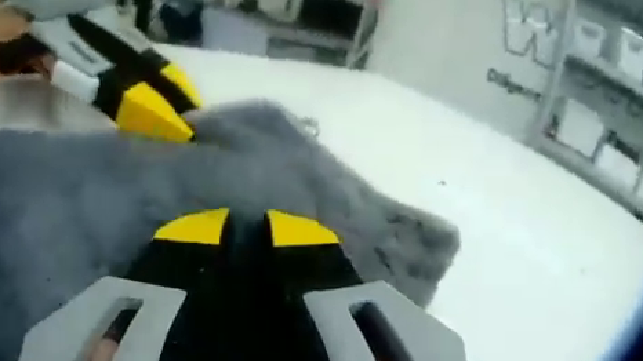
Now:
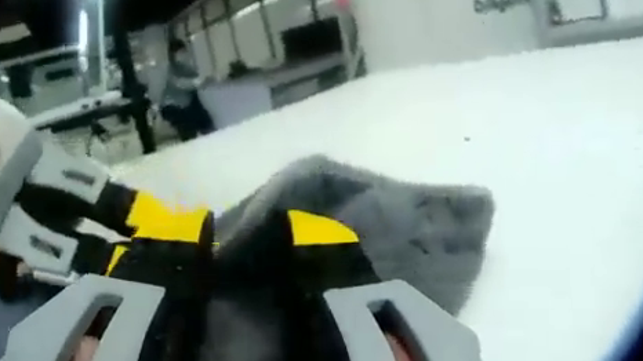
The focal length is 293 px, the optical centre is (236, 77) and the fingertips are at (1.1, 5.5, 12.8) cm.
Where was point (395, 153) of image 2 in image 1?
[373, 155]
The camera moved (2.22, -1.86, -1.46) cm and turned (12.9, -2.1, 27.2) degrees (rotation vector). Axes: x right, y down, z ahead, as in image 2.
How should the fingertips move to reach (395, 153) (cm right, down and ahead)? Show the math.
In image 1: (373, 155)
Lens distortion: too large to triangulate
Depth ≈ 29.2 cm
Right of the camera ≈ 18.1 cm
Down from the camera ≈ 8.7 cm
Offset = (right, down, depth) - fingertips = (18.1, 8.7, 29.2) - (1.1, 5.5, 12.8) = (17.0, 3.2, 16.4) cm
Between the fingers? no
